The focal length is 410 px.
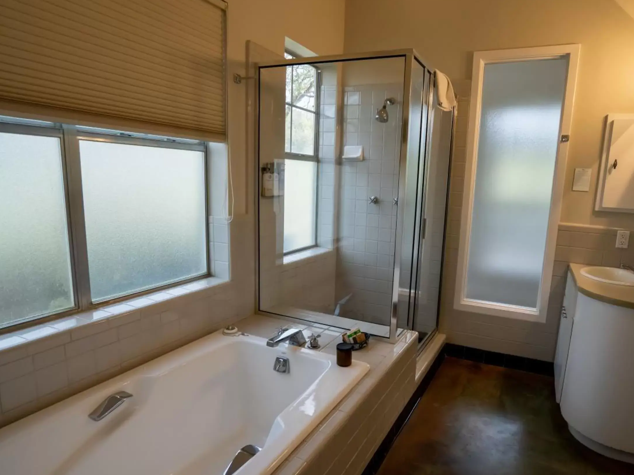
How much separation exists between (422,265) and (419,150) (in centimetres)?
77

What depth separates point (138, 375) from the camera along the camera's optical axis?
5.69 ft

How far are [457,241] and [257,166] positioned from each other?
1548 mm

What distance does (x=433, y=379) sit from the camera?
107 inches

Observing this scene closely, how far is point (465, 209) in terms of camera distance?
2901 mm

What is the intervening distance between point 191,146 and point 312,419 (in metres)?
1.48

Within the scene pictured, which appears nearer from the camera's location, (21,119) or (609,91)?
(21,119)

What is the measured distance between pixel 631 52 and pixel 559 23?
0.47 metres

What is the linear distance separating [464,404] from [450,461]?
57 cm

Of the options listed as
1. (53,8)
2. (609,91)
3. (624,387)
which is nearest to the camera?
(53,8)

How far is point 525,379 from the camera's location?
270cm

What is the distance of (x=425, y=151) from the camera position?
252 centimetres

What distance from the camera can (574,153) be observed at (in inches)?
100

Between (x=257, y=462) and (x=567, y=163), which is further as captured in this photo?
(x=567, y=163)

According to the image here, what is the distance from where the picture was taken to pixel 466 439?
2.08 m

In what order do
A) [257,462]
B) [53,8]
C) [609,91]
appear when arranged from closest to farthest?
1. [257,462]
2. [53,8]
3. [609,91]

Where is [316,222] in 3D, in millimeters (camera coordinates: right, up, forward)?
(5, 107, 3072)

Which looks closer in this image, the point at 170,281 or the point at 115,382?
the point at 115,382

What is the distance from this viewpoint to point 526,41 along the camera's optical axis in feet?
8.57

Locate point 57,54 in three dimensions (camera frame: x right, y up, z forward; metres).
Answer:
(-0.86, 0.61, 1.49)

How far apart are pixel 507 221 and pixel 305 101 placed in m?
1.70

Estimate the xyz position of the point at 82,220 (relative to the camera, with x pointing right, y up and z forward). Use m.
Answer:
(-0.92, 0.06, 1.73)

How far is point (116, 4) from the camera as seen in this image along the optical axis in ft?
5.38
